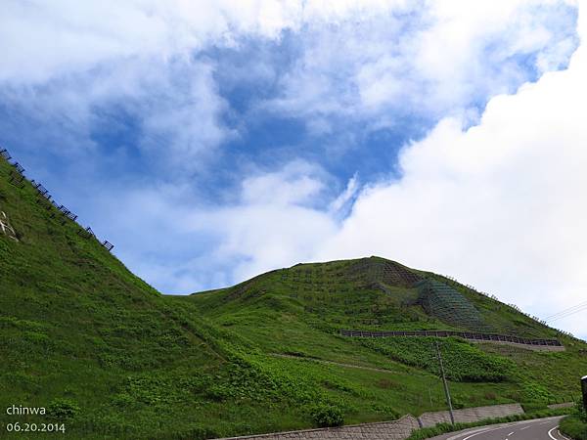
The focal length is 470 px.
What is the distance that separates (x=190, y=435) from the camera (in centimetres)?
2536

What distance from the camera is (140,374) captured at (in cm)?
3238

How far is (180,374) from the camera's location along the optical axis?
3434 cm

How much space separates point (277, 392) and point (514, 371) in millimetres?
49281

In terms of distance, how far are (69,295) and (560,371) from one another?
242 feet

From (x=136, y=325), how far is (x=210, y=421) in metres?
15.2

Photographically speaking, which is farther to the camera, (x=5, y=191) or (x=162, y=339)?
(x=5, y=191)

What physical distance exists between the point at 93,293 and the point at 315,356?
29.5 m

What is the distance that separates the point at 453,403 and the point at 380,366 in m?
12.8

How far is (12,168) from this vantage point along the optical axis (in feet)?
207

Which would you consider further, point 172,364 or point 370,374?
point 370,374

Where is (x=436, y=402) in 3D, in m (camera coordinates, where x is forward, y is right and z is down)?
(51.47, 15.62, 19.89)

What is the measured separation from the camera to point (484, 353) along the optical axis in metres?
76.4

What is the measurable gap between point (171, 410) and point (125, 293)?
20033mm

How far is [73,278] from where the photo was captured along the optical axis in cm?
4359

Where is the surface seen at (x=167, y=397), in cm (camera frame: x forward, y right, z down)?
(3030, -807, 1139)

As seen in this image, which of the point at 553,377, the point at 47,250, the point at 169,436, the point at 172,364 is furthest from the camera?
the point at 553,377

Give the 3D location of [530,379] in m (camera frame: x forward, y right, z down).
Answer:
(68.81, 34.57, 23.31)

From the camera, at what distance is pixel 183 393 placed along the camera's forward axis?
3153 cm

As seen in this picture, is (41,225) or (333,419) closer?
(333,419)

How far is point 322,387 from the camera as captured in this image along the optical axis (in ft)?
139

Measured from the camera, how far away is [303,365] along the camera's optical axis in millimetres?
51688

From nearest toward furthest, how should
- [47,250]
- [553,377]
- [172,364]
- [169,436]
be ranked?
[169,436] → [172,364] → [47,250] → [553,377]
